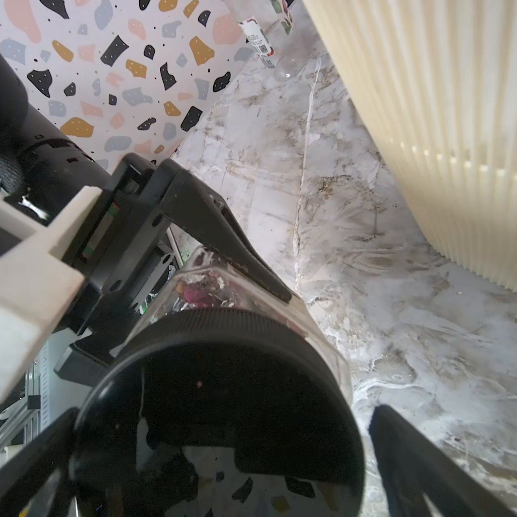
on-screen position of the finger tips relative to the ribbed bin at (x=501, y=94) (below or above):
Below.
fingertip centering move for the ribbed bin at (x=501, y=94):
0.07 m right, then 0.09 m up.
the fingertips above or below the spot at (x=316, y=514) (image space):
Above.
